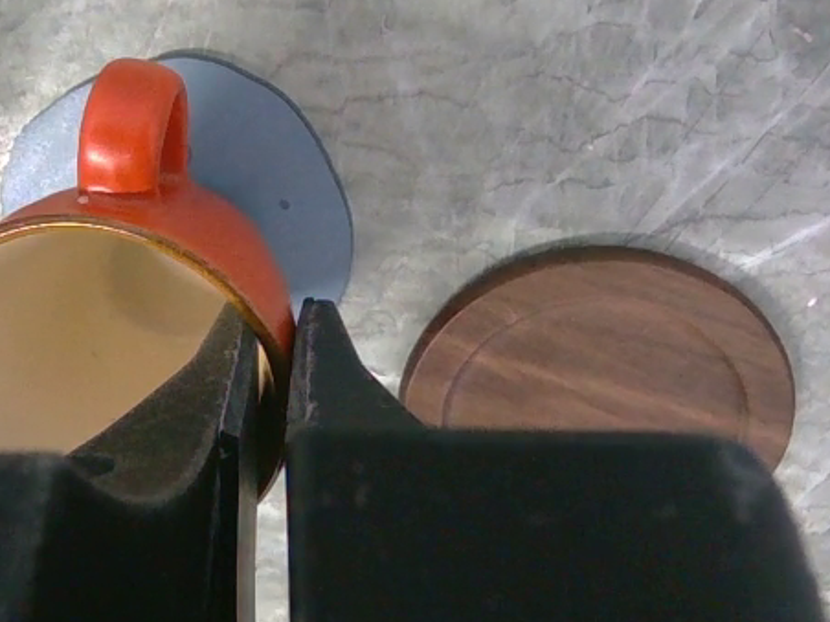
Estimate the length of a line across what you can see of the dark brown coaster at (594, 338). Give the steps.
Real size: about 8.0 cm
Opposite edges: (429, 324), (788, 368)
Size in the image = sqrt((788 - 429)^2 + (368 - 324)^2) = 362 px
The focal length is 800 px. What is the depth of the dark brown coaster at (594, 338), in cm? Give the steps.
Distance from the camera = focal length * real size / size in the image = 800 * 8.0 / 362 = 17.7 cm
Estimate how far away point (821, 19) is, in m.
0.151
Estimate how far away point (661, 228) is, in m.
0.173
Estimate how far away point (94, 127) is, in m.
0.120
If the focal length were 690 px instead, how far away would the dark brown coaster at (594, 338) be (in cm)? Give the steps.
Distance from the camera = focal length * real size / size in the image = 690 * 8.0 / 362 = 15.2 cm
